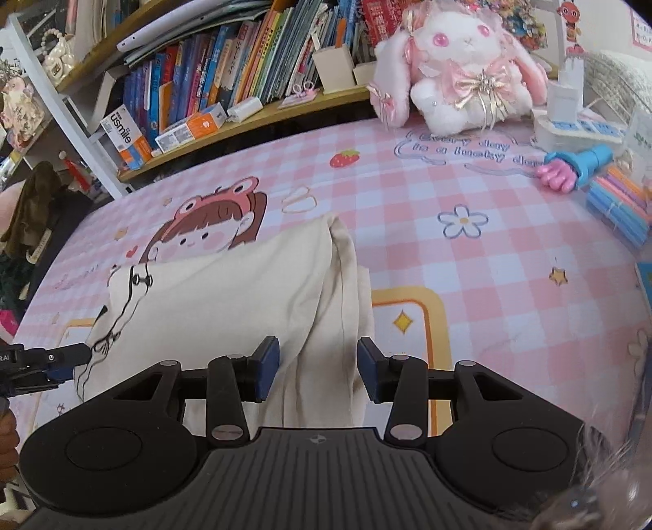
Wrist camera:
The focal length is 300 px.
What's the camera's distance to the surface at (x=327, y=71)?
Around 396 millimetres

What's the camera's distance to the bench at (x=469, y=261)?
Around 207 millimetres

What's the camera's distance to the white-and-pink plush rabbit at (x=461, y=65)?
Around 253 millimetres

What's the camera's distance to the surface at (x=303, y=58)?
Around 419 millimetres

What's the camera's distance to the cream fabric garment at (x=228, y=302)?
Around 180 millimetres

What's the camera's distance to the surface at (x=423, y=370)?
Around 85 millimetres

